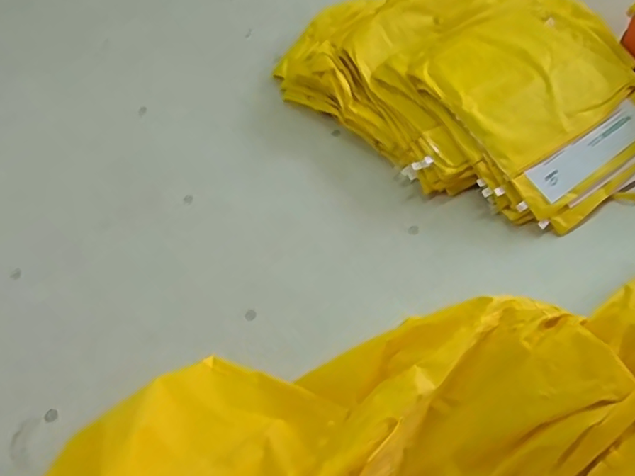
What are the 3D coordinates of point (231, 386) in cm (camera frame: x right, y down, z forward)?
(-9.2, 16.5, 60.8)

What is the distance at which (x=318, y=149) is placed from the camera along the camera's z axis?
2.788 feet

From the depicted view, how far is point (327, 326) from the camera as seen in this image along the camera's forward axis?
2.239 ft

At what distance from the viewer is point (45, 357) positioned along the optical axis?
0.706 m

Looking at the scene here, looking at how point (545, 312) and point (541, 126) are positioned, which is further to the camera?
point (541, 126)

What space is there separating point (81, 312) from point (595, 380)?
636 millimetres

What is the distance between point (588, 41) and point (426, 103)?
0.284 meters

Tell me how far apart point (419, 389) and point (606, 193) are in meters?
0.425

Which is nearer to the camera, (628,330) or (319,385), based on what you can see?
(628,330)

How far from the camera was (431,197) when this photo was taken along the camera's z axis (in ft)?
2.518

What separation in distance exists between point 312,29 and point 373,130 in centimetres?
30.2

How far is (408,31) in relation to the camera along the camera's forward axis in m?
0.891

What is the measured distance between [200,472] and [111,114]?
2.205 ft

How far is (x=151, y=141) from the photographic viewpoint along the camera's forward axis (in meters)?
0.911

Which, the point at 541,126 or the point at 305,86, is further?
the point at 305,86

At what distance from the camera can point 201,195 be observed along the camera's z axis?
82.0 centimetres

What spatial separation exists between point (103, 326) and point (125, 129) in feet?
1.180

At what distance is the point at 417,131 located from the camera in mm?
772

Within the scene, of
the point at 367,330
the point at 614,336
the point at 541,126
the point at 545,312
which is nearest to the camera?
the point at 614,336

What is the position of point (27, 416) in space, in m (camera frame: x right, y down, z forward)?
(-0.326, 0.205, 0.648)

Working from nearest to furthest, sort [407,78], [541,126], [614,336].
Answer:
[614,336], [541,126], [407,78]

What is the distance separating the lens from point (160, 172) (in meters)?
0.880

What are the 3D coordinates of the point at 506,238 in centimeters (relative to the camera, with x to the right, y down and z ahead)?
(26.1, 0.0, 71.9)
